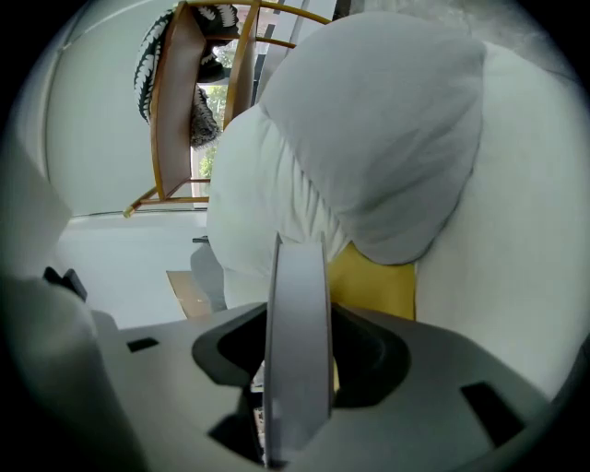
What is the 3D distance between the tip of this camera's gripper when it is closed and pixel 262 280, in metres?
0.340

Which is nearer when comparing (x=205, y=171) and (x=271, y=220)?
(x=271, y=220)

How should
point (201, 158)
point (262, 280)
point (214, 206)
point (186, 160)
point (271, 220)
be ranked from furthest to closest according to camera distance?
1. point (201, 158)
2. point (186, 160)
3. point (262, 280)
4. point (214, 206)
5. point (271, 220)

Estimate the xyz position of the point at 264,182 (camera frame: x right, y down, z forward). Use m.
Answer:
(-0.062, -0.094, 0.233)

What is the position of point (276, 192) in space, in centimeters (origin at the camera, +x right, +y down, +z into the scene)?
(-4.1, -7.6, 23.7)

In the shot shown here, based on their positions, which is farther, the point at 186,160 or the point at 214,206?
the point at 186,160

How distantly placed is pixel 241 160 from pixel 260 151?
0.153ft

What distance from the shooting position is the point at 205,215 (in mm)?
856

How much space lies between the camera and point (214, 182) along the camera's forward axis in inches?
11.72

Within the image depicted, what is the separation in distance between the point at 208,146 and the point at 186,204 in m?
0.488

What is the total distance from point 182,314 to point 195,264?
77.4 centimetres

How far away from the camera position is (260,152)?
0.674 feet

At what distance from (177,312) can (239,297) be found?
1.288 metres

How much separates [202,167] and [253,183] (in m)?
0.892

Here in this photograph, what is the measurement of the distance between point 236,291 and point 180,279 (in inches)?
32.74

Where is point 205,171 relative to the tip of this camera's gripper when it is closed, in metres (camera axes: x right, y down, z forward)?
(-0.658, -0.509, 0.722)

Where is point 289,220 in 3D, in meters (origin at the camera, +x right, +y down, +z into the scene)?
(-0.020, -0.028, 0.266)

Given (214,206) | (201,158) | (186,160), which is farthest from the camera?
(201,158)

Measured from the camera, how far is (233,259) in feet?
1.293

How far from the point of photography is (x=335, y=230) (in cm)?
26.0

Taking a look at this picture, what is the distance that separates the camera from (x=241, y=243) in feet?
1.153

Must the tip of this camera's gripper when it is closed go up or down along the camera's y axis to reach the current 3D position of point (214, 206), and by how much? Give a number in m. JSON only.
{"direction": "up", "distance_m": 0.129}

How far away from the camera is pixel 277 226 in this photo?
0.952ft

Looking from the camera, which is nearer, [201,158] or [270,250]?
[270,250]

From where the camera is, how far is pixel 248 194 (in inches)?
10.30

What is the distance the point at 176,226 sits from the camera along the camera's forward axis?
0.675 metres
